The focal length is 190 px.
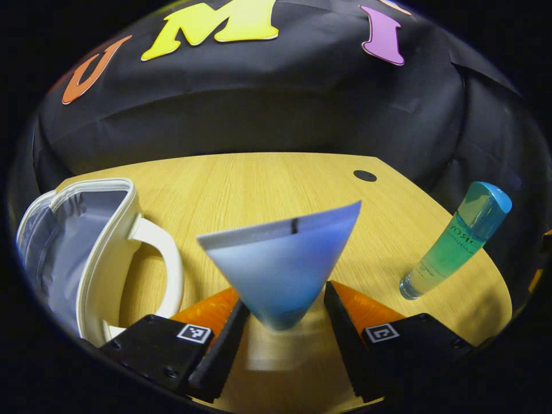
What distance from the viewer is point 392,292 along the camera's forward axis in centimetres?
12.7

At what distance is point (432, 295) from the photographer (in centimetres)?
11.3

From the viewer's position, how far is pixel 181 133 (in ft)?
1.143

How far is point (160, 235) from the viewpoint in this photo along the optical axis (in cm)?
14.1

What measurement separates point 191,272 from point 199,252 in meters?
0.027

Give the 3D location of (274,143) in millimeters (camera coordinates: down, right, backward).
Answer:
(-166, -6, -397)

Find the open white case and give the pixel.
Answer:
(98, 252)

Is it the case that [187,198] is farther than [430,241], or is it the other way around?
[187,198]

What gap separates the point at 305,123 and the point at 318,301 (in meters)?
0.386

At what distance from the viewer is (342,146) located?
1.352 ft

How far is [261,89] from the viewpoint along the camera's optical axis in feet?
1.013

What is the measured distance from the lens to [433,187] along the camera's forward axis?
1.410ft

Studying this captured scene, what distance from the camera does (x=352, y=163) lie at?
373mm

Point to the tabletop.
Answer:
(281,184)

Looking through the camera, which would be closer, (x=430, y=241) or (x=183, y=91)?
(x=430, y=241)

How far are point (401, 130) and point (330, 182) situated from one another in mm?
326

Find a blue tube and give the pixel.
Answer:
(284, 259)

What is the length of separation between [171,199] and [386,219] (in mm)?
314

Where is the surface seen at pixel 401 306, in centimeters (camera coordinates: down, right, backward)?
(10.4, 11.1, -11.2)

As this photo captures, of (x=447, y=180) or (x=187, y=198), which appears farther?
(x=447, y=180)

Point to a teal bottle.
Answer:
(457,241)
